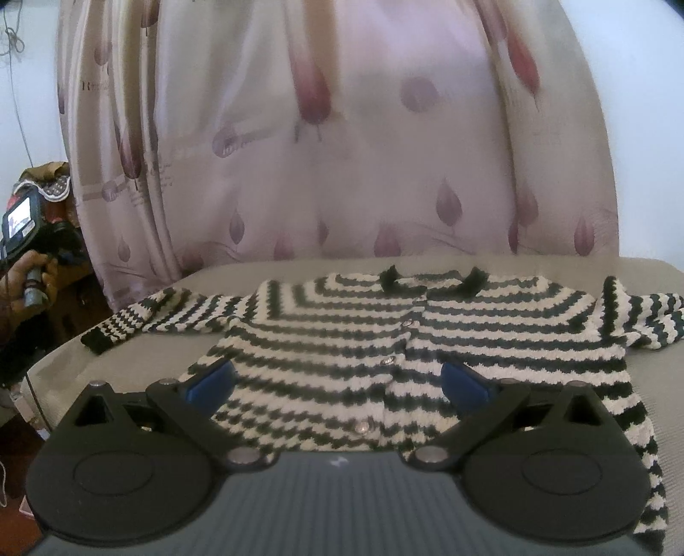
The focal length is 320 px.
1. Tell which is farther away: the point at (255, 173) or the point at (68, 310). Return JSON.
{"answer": "point at (68, 310)"}
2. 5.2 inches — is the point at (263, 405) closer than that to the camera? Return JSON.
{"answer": false}
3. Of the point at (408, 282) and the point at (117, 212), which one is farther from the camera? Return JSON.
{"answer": "point at (117, 212)"}
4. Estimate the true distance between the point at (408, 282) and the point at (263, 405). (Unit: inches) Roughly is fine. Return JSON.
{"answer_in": 12}
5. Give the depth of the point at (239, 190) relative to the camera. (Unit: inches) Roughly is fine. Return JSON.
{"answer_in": 28}
